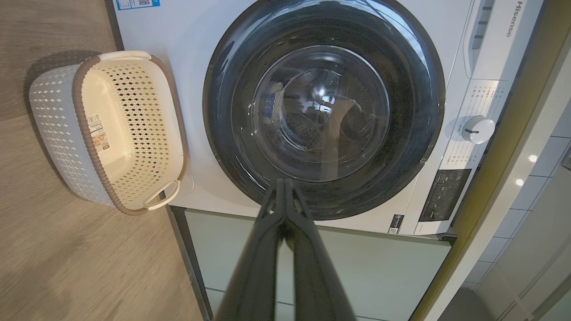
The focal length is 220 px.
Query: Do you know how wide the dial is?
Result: Around 5.7 centimeters
